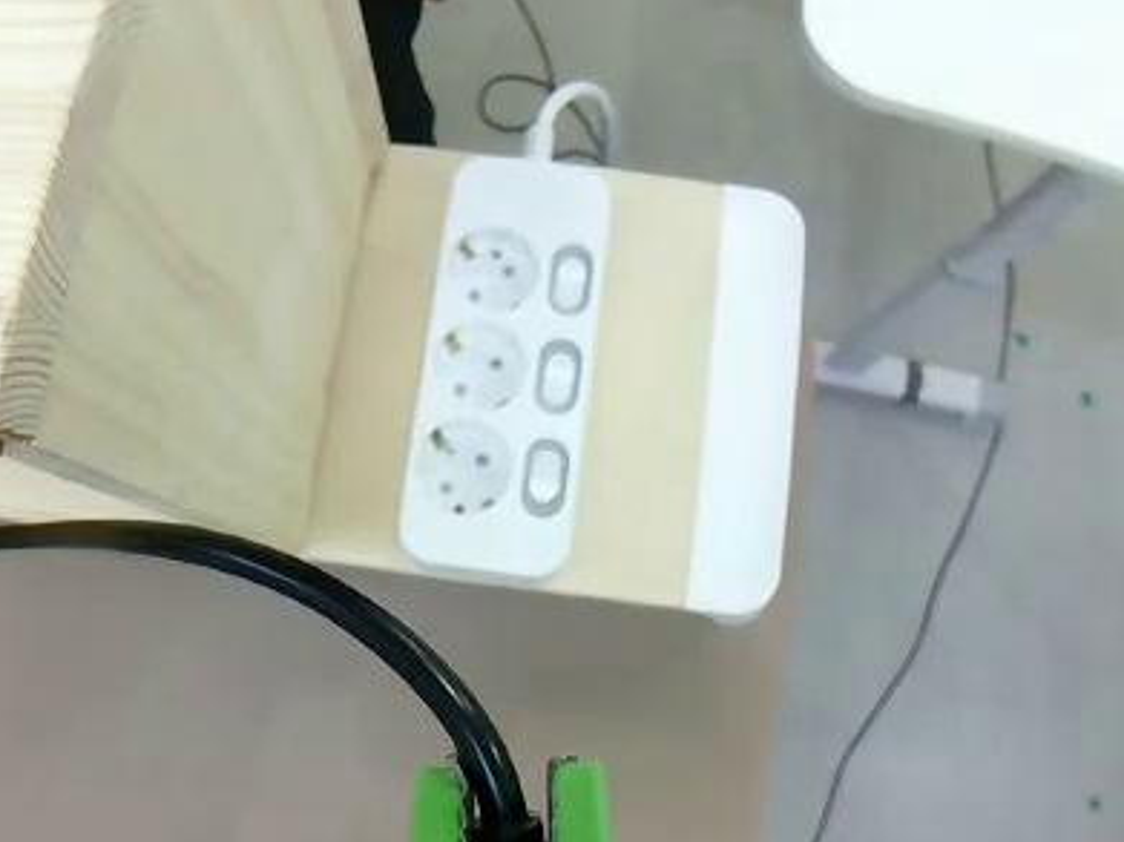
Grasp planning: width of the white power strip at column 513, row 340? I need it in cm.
Around 6.9 cm
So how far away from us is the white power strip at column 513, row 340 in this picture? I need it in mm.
Around 416 mm
